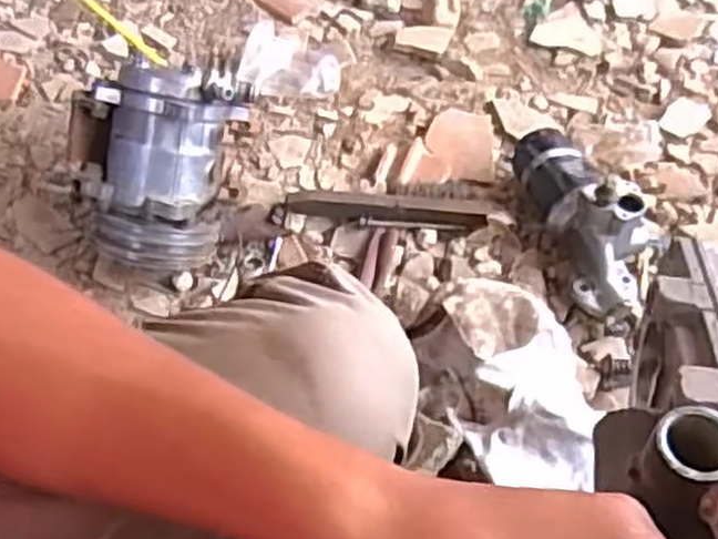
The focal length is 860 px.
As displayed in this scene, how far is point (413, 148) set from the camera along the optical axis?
105.3cm

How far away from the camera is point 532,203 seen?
1.01 m

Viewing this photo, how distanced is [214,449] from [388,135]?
33.14 inches

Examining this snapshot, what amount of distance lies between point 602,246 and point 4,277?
734 millimetres

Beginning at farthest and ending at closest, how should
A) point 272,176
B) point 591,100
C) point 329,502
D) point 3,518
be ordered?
point 591,100 → point 272,176 → point 3,518 → point 329,502

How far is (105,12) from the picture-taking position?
3.778 feet

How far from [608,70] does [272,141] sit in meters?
0.48

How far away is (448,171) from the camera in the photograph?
40.88 inches

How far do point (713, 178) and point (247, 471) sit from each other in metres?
0.97

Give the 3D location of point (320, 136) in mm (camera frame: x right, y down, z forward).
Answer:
(-48, -165, 1072)

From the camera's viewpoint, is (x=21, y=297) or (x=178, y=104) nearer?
(x=21, y=297)

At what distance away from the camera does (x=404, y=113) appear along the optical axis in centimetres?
111.5

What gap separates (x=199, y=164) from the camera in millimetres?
865

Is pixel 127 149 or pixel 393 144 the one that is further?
pixel 393 144

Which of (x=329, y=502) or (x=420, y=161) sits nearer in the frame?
(x=329, y=502)

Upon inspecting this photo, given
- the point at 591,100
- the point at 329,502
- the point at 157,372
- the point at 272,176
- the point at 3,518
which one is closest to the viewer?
the point at 329,502

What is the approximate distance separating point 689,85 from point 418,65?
0.38 metres

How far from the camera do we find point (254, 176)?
3.383ft

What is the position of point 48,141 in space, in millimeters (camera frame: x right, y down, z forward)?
(-373, -154, 1030)

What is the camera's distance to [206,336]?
0.37 meters

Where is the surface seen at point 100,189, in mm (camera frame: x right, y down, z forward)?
(-265, -82, 882)

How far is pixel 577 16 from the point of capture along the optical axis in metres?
1.24
